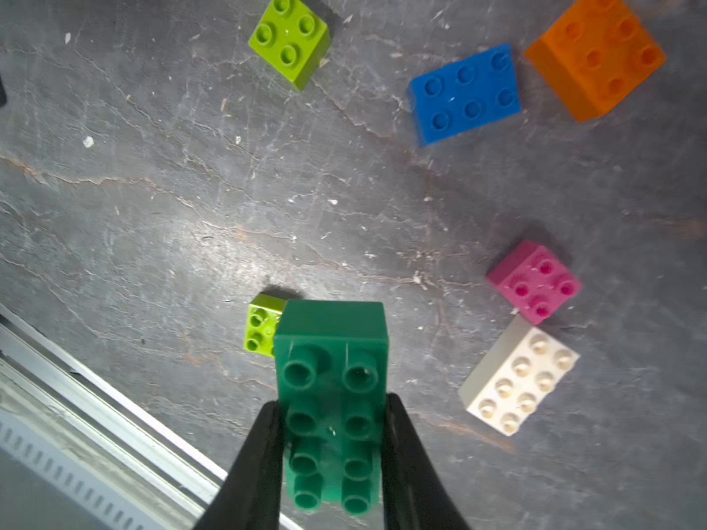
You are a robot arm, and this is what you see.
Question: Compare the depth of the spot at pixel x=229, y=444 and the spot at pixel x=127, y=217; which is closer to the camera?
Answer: The spot at pixel x=127, y=217.

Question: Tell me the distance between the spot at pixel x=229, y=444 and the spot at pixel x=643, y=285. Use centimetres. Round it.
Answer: 30 cm.

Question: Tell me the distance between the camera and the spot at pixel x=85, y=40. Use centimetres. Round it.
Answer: 17 cm.

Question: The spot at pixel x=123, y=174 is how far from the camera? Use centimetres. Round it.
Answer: 19 cm.

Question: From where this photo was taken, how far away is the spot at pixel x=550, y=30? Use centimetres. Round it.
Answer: 15 cm.

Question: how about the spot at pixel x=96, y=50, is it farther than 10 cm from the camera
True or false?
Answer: True.

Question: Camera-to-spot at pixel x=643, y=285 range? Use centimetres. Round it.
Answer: 20 cm.

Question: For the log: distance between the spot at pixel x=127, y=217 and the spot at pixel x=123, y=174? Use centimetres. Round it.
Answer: 3 cm.

